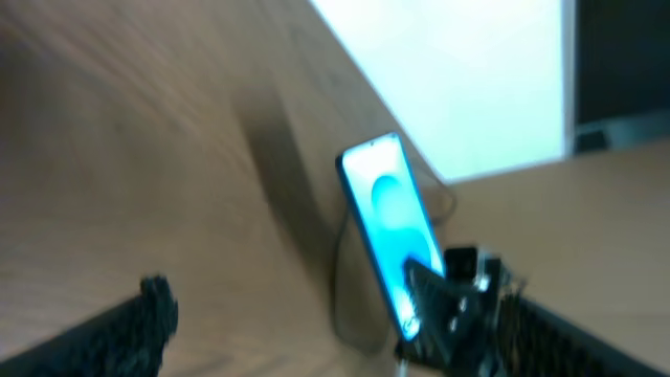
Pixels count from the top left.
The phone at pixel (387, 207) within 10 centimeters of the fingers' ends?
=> No
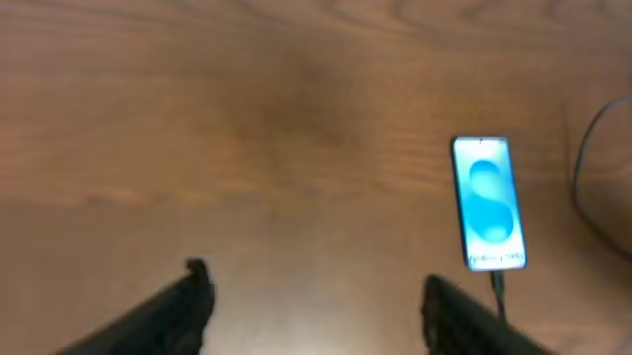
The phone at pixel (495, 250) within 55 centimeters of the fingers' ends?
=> Yes
